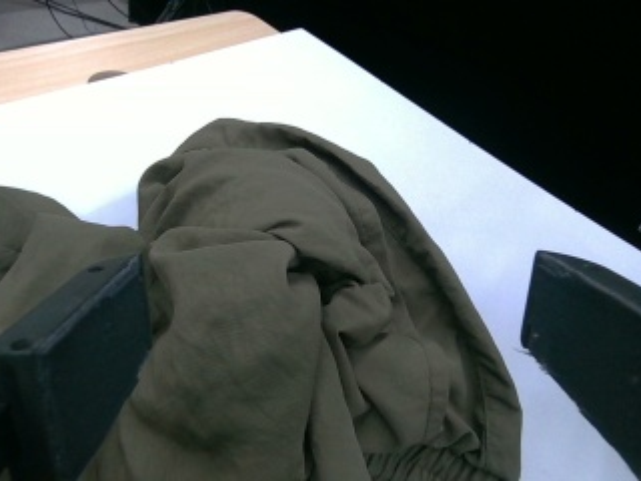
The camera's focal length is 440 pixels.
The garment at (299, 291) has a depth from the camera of 5.5 inches.
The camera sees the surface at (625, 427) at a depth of 2.8 inches.
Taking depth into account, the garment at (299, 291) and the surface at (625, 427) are 3.5 inches apart.
